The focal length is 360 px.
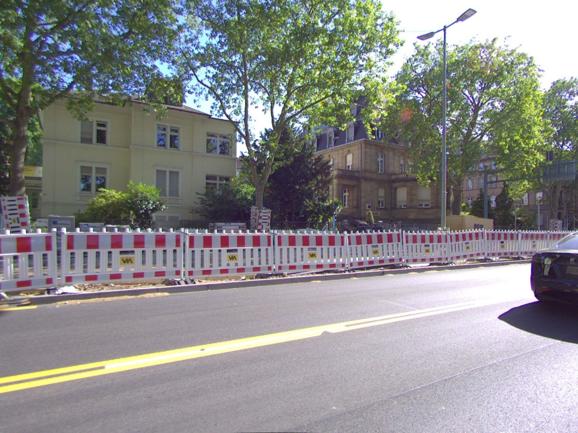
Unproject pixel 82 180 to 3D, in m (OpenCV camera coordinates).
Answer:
(-18.56, -3.10, 31.43)

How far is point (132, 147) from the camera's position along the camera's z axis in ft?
86.6

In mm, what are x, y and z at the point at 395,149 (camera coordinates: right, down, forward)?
(13115, -7939, 44476)

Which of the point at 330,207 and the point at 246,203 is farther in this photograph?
the point at 330,207

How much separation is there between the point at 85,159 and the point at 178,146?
6853mm

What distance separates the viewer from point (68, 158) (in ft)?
83.6

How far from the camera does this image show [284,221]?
28.7 meters

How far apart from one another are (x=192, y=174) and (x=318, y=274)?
22.3 meters

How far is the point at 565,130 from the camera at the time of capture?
39.7m

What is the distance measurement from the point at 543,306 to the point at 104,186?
2791cm

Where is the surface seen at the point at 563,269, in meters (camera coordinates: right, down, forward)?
(4.25, 0.78, 5.65)

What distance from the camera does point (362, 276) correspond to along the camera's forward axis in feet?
30.9

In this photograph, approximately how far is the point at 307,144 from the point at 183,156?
403 inches

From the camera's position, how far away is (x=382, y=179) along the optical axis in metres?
42.9

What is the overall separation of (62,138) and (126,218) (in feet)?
27.6

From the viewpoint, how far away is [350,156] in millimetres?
43470

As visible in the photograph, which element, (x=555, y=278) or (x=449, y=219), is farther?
(x=449, y=219)

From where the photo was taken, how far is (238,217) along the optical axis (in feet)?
88.4

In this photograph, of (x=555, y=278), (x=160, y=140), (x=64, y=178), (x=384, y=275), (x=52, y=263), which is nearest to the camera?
(x=555, y=278)

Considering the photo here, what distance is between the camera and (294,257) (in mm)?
18133

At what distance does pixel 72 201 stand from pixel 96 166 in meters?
3.03

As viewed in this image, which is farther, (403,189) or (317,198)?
(403,189)

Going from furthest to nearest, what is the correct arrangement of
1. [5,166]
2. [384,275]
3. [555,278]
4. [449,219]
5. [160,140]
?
[5,166], [160,140], [449,219], [384,275], [555,278]
